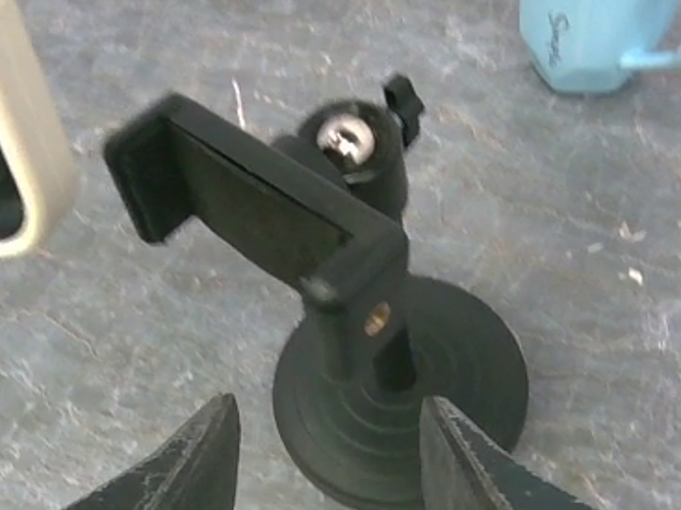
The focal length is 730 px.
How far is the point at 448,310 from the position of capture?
327 mm

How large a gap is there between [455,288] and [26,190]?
0.818ft

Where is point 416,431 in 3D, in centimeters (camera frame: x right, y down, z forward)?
(3.2, 7.3, 29.6)

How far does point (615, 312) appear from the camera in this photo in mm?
332

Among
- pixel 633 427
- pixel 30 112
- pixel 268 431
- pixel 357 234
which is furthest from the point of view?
pixel 268 431

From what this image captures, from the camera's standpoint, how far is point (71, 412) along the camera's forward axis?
34.3cm

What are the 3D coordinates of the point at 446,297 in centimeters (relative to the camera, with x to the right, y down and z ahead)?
(4.8, 2.0, 33.2)

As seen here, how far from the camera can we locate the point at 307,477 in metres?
0.304

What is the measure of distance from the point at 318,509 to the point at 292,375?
59 mm

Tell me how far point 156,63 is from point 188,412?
23.7cm

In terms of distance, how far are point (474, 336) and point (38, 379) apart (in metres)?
0.214

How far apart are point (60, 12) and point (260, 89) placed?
17.2 centimetres

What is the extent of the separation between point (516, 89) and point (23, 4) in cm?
34.6

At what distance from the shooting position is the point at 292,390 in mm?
317

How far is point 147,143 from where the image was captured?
0.583 ft

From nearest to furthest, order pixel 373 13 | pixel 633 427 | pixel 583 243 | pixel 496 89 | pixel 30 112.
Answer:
pixel 30 112 < pixel 633 427 < pixel 583 243 < pixel 496 89 < pixel 373 13

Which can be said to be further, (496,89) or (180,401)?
(496,89)

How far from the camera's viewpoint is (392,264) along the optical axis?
0.147 metres

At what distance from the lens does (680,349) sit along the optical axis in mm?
318

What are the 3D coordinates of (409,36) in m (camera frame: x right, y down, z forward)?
(0.041, -0.130, 0.447)

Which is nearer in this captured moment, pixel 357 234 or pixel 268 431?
pixel 357 234

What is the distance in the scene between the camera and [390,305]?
15.6 centimetres
